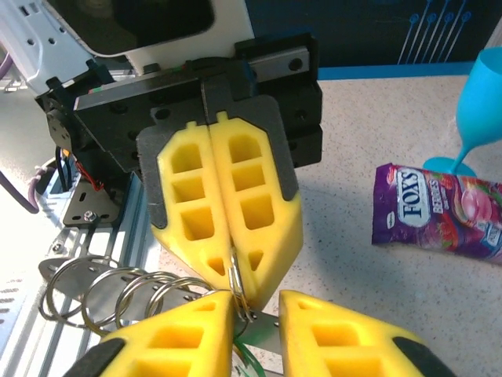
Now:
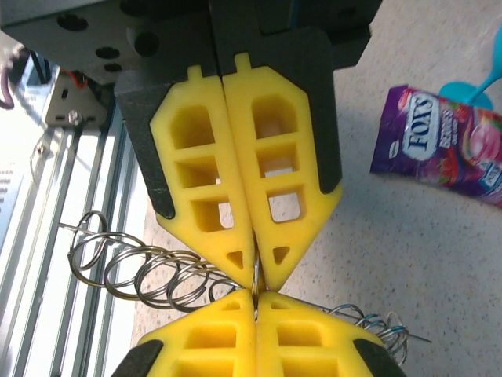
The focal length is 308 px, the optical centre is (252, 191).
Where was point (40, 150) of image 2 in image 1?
[55, 248]
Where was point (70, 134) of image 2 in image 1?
[84, 233]
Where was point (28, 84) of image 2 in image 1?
[51, 192]
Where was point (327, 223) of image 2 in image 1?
[337, 298]
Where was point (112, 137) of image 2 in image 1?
[123, 232]
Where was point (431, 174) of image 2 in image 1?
[432, 240]
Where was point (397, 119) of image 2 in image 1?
[388, 193]
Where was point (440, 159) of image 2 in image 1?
[437, 224]
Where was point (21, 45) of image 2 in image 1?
[51, 161]
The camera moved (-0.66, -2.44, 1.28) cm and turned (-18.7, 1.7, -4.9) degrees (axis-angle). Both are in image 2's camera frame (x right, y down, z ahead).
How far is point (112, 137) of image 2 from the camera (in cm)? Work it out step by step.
Match in image 1: (123, 232)
Lens distortion: small
With the camera's turn undone = (123, 232) rotated by (18.7, -1.7, 4.9) degrees = (111, 118)
Shift in y = 118 − 137 = -19 px
Pixels from centre = 118 − 191 = -73 px
Depth = (focal length × move down − pixels from centre × move ahead) / shift = (308 × (-2.44) − (-73) × 1.28) / (-19) = (-751.52 − (-93.44)) / (-19) = -658.08 / (-19) = 34.6 cm
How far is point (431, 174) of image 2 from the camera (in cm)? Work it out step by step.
Match in image 1: (432, 240)
Lens distortion: small
With the camera's turn undone = (432, 240) rotated by (18.7, -1.7, 4.9) degrees = (418, 153)
Shift in y = 153 − 174 = -21 px
Pixels from centre = 153 − 191 = -38 px
Depth = (focal length × move down − pixels from centre × move ahead) / shift = (308 × (-2.44) − (-38) × 1.28) / (-21) = (-751.52 − (-48.64)) / (-21) = -702.88 / (-21) = 33.5 cm
